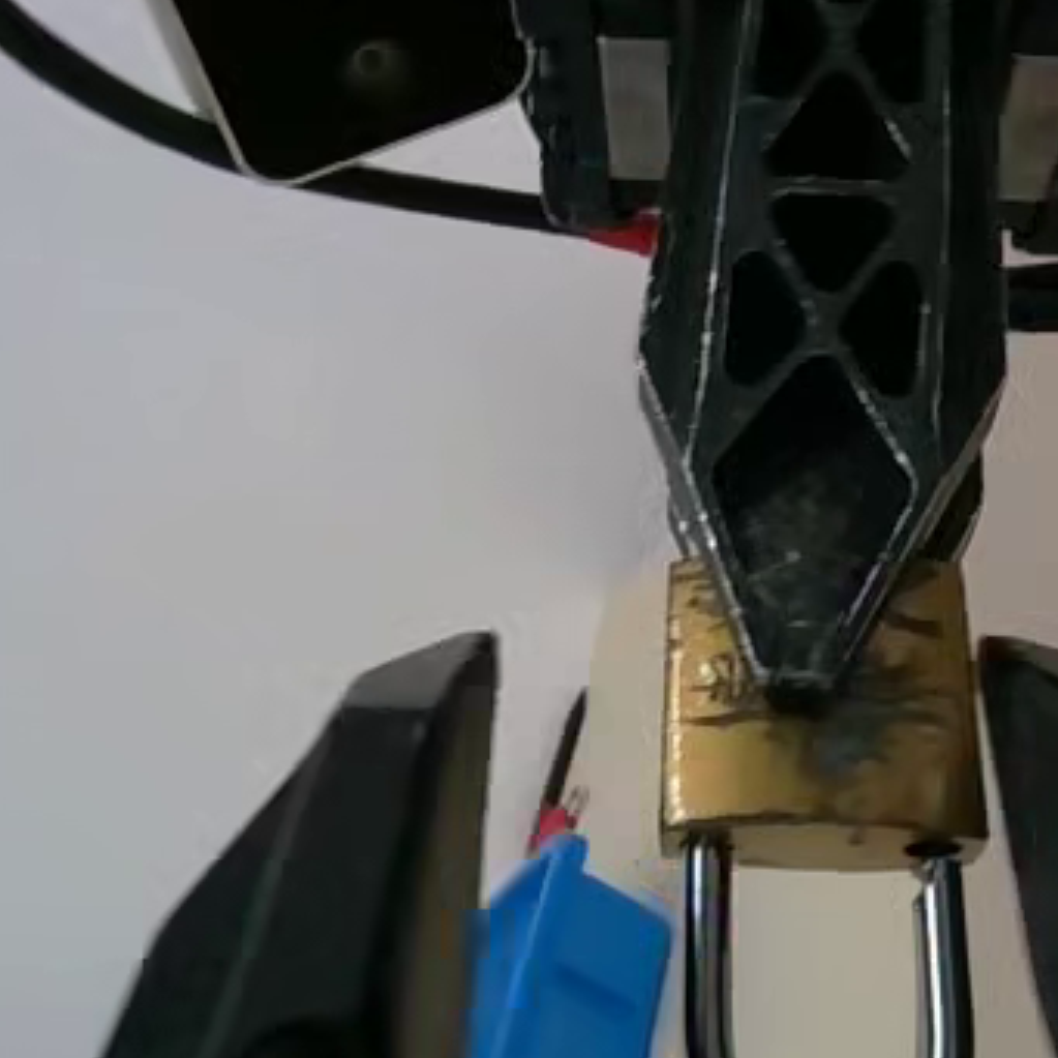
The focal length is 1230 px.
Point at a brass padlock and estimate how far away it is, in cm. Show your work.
Pixel: (857, 783)
Edge pixels: (686, 878), (959, 882)
Apparent size = √((959 − 686)² + (882 − 878)²) = 273 px
Real size ≈ 2.2 cm
Depth = focal length × real size / apparent size = 1230 × 2.2 / 273 = 9.9 cm
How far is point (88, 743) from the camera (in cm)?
68.7
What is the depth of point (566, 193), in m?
0.137
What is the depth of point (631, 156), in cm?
12.4
